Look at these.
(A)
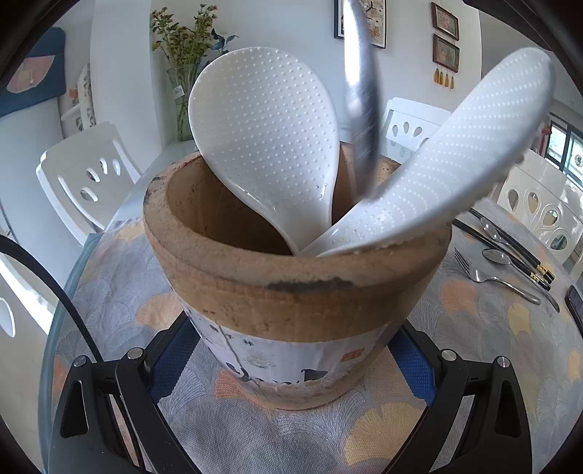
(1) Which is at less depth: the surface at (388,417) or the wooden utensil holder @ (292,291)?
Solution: the wooden utensil holder @ (292,291)
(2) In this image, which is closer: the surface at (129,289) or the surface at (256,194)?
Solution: the surface at (256,194)
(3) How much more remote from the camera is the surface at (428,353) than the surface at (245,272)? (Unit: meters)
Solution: 0.031 metres
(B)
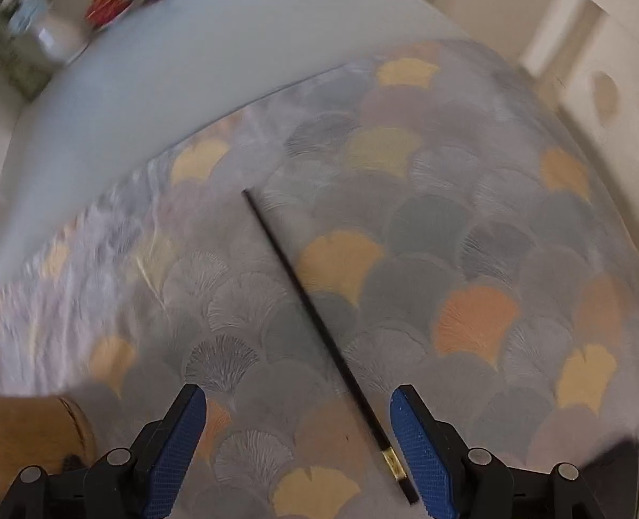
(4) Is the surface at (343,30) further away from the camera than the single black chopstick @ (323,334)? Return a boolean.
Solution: true
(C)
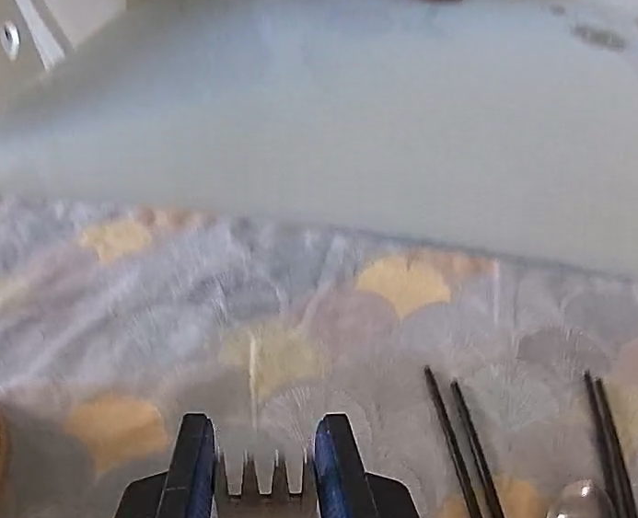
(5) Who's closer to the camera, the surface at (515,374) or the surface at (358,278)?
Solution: the surface at (515,374)
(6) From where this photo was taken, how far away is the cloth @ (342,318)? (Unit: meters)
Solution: 0.322 metres
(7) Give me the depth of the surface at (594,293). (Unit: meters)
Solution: 0.328 metres
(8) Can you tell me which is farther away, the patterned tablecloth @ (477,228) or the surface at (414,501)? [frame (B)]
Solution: the patterned tablecloth @ (477,228)
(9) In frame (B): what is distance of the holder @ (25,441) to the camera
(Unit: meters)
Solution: 0.138 metres
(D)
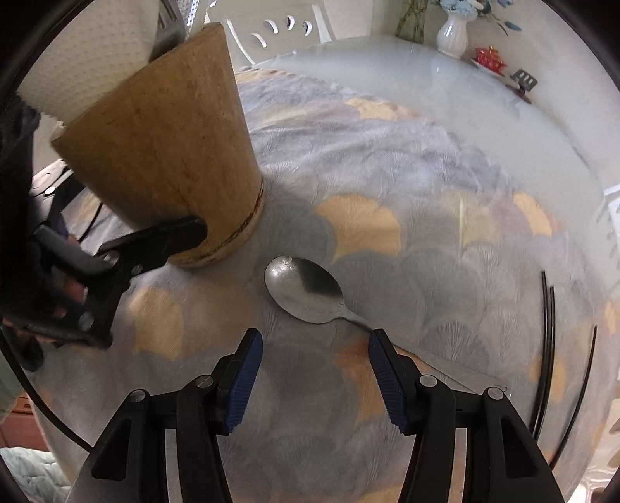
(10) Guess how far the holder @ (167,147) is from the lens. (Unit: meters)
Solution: 0.065 metres
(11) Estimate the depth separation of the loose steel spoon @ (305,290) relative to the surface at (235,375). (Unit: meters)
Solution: 0.056 metres
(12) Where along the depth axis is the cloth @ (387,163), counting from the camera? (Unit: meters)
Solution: 0.168 metres
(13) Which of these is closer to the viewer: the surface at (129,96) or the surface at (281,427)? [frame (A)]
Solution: the surface at (281,427)
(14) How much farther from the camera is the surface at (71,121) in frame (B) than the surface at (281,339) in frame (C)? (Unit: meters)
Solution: 0.065 metres
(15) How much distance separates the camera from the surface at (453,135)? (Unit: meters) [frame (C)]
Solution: 0.476 metres
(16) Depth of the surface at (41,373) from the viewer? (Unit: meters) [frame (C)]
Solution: 0.293 metres
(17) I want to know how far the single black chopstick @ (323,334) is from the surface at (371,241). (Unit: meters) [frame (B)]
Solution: 0.067 metres
